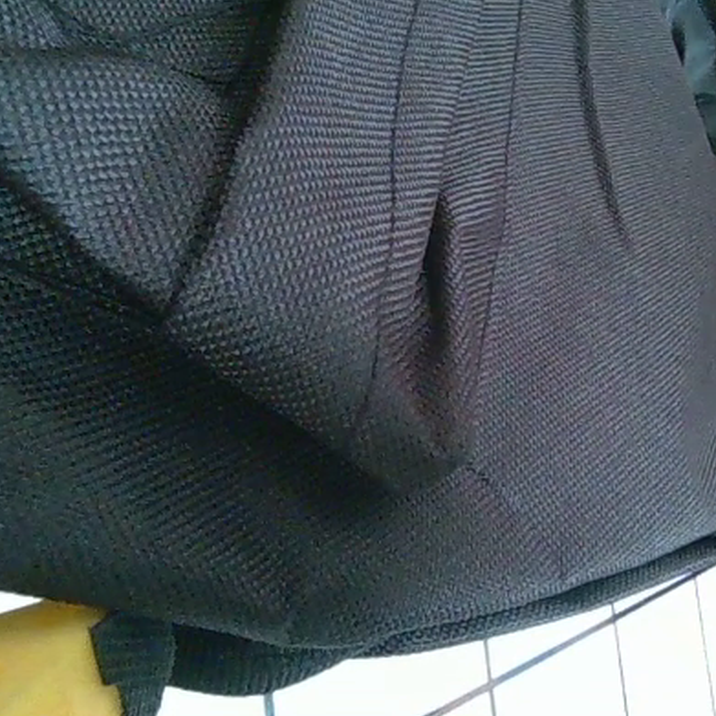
Question: Along the gripper's pointing direction, how far is the fingertip plane from the bag @ (x=339, y=273) in cm? Round it.
Answer: 2 cm.

Question: tell me up or down in the wrist image to point at the bag @ (x=339, y=273)
[a] down
[b] up
Answer: [b] up

Question: What direction, left or right, puts the gripper in line with the bag @ (x=339, y=273)?
[a] left
[b] right
Answer: [a] left

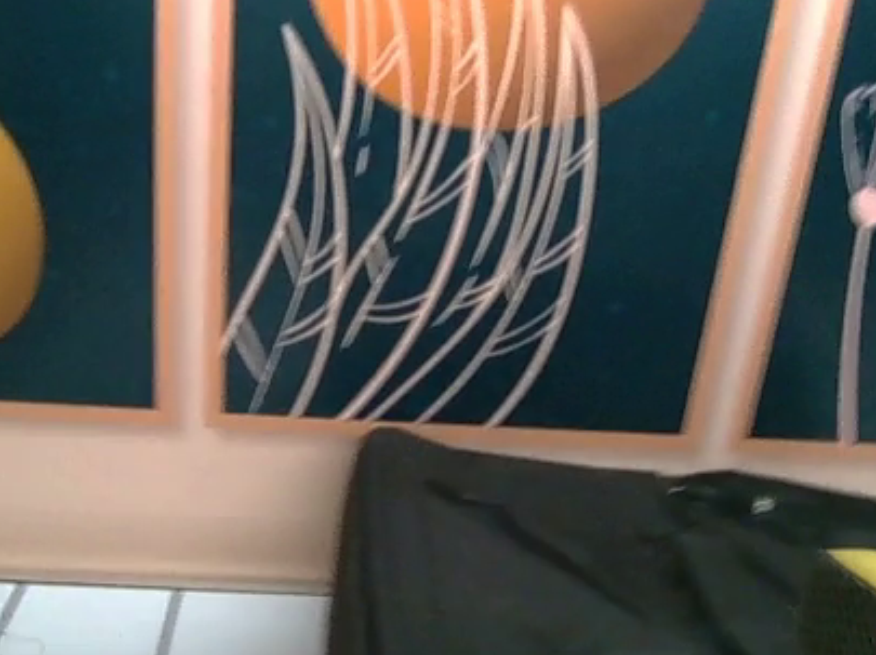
Question: Along the gripper's pointing direction, how far is the fingertip plane from the black fabric @ (x=552, y=630)?
[a] 11 cm
[b] 20 cm
[c] 70 cm
[d] 37 cm
Answer: [b] 20 cm

Question: tell me up or down in the wrist image to point at the black fabric @ (x=552, y=630)
[a] up
[b] down
Answer: [b] down

Question: What direction, left or right, puts the gripper in line with the black fabric @ (x=552, y=630)?
[a] right
[b] left
Answer: [a] right

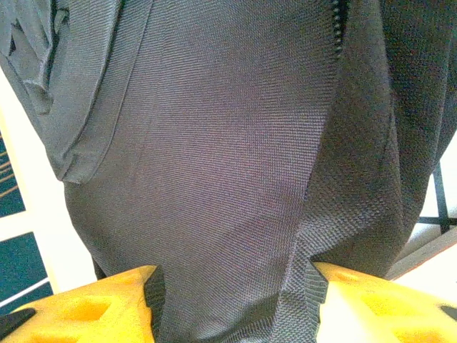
Question: Along the gripper's pointing direction, how far is the fingertip plane from the black fabric @ (x=211, y=88)?
[a] 3 cm
[b] 7 cm
[c] 5 cm
[d] 10 cm
Answer: [d] 10 cm

Question: tell me up or down in the wrist image to point at the black fabric @ (x=211, y=88)
[a] up
[b] down
Answer: [a] up

Question: What direction, left or right, puts the gripper in line with the black fabric @ (x=211, y=88)?
[a] right
[b] left
Answer: [b] left

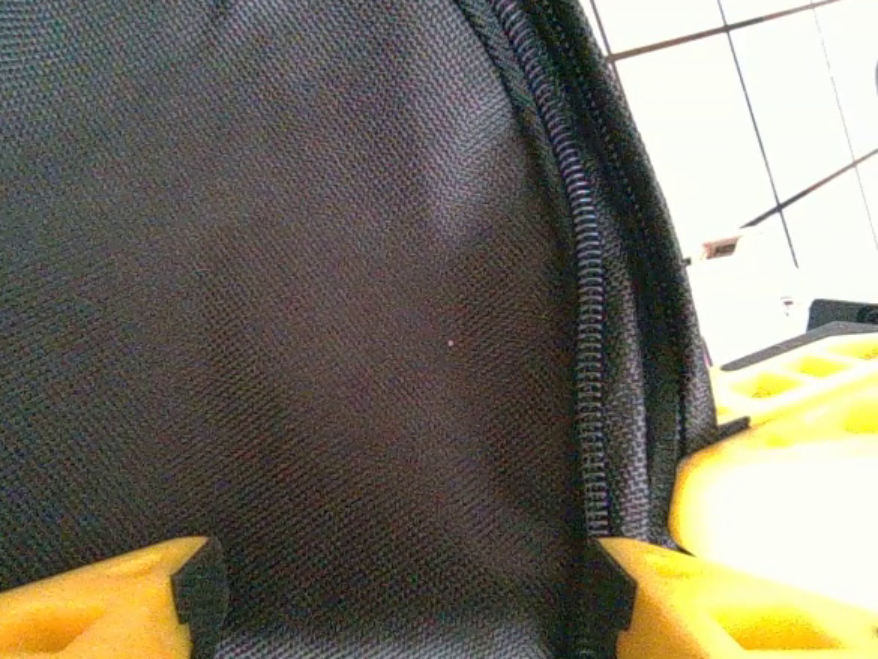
Question: tell me up or down in the wrist image to point at the bag @ (x=302, y=275)
[a] up
[b] down
Answer: [a] up

Question: What direction, left or right, puts the gripper in line with the bag @ (x=302, y=275)?
[a] left
[b] right
Answer: [a] left

